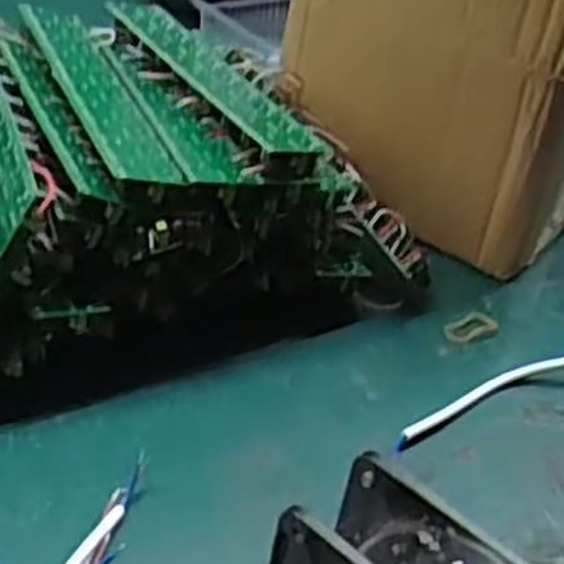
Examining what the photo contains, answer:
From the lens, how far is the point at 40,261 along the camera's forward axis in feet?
1.454

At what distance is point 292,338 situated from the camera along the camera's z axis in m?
0.553

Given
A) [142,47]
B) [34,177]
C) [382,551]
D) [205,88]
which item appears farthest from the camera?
[142,47]

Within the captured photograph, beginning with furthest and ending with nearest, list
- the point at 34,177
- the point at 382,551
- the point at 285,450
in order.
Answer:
the point at 285,450, the point at 34,177, the point at 382,551

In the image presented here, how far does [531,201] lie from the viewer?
1.898 feet

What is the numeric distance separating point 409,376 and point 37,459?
0.653ft

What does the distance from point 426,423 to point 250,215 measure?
0.137m

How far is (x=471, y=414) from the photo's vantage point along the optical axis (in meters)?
0.507

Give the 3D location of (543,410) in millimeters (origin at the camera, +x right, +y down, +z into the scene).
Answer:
(137, 68, 523)

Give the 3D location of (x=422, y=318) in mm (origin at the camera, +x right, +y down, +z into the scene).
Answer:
(82, 21, 581)

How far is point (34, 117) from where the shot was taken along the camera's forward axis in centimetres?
48.7

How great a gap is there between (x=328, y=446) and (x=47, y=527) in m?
0.136

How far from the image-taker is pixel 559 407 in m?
0.526

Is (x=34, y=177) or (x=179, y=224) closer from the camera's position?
(x=34, y=177)

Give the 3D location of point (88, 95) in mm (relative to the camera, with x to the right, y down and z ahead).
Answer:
(-102, -98, 508)

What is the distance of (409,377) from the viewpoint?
0.523 meters

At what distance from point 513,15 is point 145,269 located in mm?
237

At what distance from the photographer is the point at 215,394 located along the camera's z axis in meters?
0.495

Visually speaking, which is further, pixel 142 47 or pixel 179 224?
pixel 142 47

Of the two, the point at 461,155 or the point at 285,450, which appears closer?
the point at 285,450

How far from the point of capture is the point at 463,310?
1.907 feet

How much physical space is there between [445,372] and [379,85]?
0.178 meters

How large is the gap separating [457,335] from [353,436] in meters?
0.116
